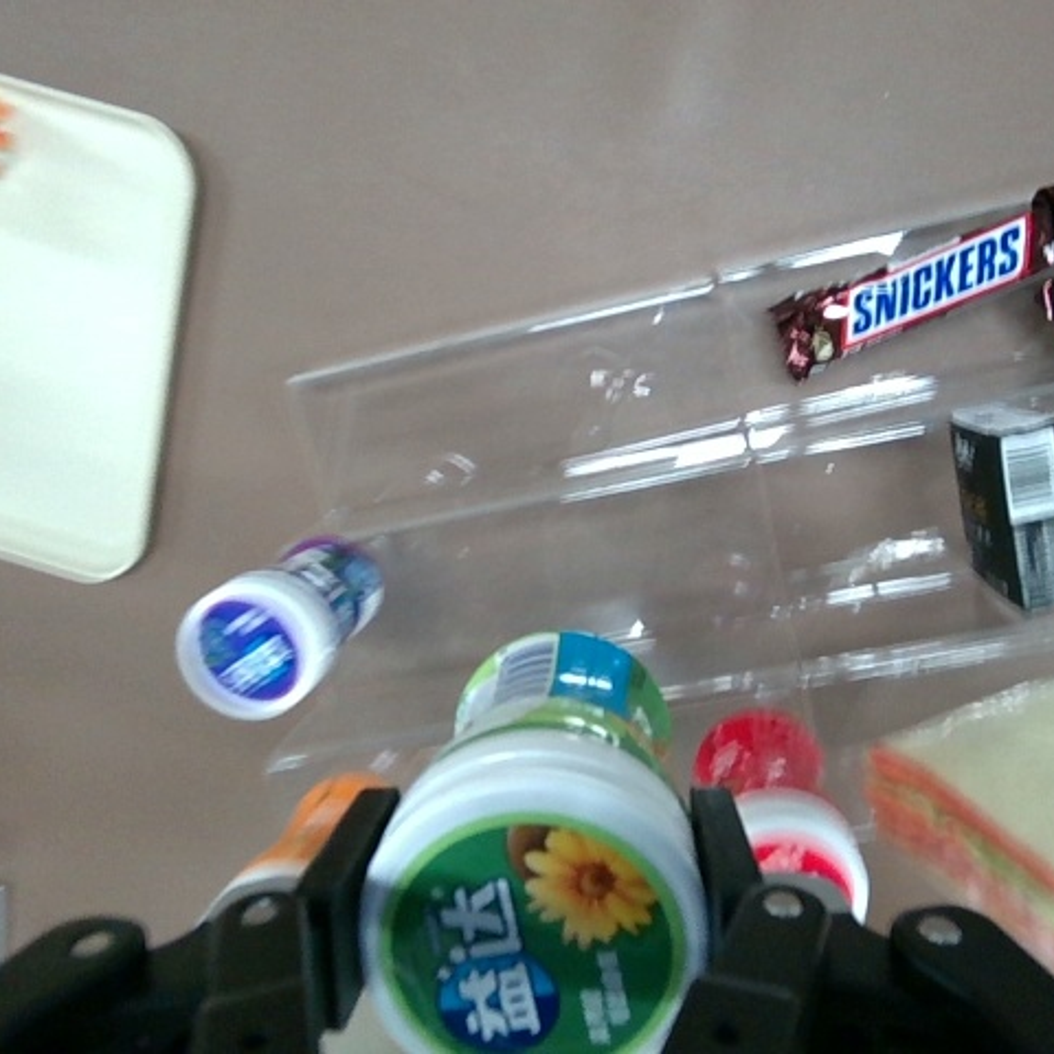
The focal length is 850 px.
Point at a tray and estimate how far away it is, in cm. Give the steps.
Location: (25, 330)
Opposite edges: (45, 88), (45, 572)
Size in pixels = 572 - 88 = 484 px
Actual size ~ 27.4 cm
Distance = focal length * actual size / size in pixels = 850 * 27.4 / 484 = 48.1 cm
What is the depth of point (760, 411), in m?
0.46
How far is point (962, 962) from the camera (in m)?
0.09
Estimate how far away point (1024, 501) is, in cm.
31.5
